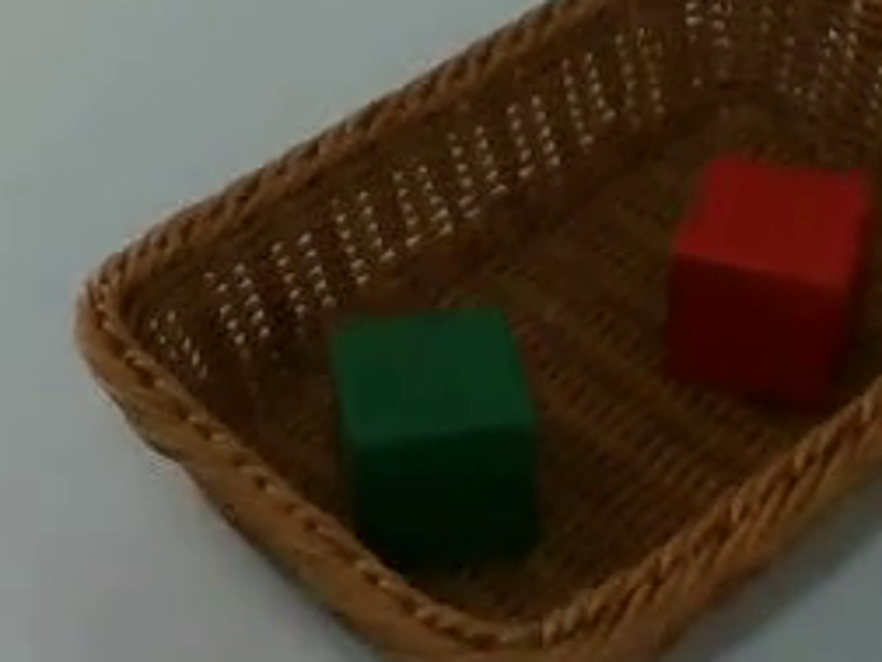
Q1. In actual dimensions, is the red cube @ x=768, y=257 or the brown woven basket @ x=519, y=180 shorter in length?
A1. The red cube

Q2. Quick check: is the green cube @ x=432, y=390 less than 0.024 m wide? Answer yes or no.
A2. No

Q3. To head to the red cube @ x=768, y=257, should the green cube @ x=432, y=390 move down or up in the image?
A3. Up

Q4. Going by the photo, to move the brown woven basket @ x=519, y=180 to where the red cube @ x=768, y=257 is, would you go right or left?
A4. Right

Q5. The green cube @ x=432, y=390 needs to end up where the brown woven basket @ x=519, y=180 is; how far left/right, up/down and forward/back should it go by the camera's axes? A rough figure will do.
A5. Right by 0.03 m, up by 0.06 m, forward by 0.12 m

